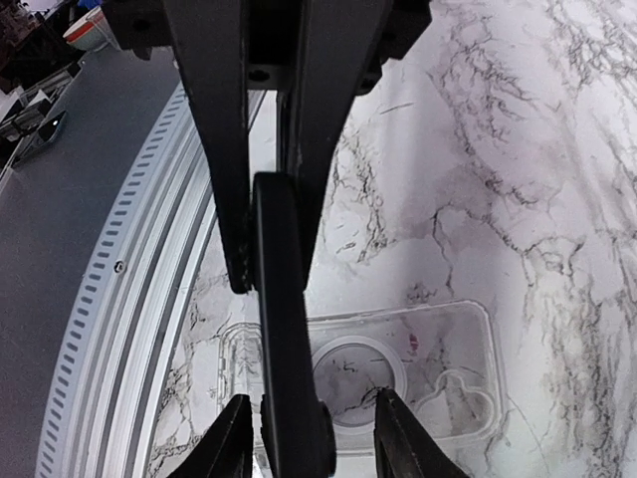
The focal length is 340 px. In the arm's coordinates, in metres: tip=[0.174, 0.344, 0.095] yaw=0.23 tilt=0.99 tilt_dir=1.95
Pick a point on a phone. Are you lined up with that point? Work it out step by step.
Phone: pixel (284, 300)
Where the gripper would land if lowered straight down: (314, 410)
Gap right in the picture ≈ 0.003 m
Gap up in the picture ≈ 0.022 m
Picture right, in the arm's axes = (cos(yaw), sin(yaw)) = (cos(0.23), sin(0.23)) = (0.974, 0.228)
Picture up, in the arm's axes = (-sin(yaw), cos(yaw)) = (-0.228, 0.974)
Move = gap right × picture right + gap up × picture up = 0.003 × (0.974, 0.228) + 0.022 × (-0.228, 0.974) = (-0.002, 0.022) m
Goal = tip + move = (0.174, 0.344) + (-0.002, 0.022) = (0.172, 0.366) m
Length of the move = √((-0.002)² + 0.022²) = 0.022 m
Lined up (within 0.02 m)? 0.022 ≥ 0.02, so no
